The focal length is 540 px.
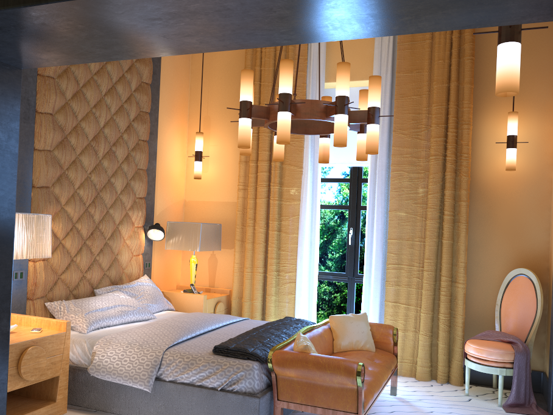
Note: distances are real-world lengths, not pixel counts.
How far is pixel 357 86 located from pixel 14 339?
425 centimetres

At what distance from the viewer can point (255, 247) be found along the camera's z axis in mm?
5842

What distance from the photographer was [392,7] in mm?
1722

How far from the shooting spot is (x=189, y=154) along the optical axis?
645cm

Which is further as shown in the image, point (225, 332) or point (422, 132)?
point (422, 132)

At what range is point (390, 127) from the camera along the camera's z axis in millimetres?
5535

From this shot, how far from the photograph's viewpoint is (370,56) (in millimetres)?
5735

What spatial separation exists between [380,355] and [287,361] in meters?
1.35

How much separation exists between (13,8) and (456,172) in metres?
4.29

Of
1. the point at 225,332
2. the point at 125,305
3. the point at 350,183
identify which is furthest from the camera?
the point at 350,183

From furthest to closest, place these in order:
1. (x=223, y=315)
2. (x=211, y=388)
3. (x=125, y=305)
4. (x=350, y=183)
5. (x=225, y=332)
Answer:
(x=350, y=183)
(x=223, y=315)
(x=125, y=305)
(x=225, y=332)
(x=211, y=388)

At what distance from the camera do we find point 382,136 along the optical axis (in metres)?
5.49

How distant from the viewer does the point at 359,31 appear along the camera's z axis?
6.36ft

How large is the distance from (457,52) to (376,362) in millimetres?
3033

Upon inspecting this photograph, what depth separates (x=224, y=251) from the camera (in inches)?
245

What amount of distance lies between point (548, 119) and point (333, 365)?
335cm

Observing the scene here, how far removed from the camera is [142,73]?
5458 millimetres

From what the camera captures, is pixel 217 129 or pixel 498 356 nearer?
pixel 498 356

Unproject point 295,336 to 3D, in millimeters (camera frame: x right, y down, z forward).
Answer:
(136, 946, 3928)

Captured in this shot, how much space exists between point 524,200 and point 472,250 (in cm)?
66

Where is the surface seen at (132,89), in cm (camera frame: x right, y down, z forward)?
(-142, -116, 532)

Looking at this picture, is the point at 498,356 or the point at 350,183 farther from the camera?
the point at 350,183

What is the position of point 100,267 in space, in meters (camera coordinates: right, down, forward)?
(-1.61, 0.55, 4.89)
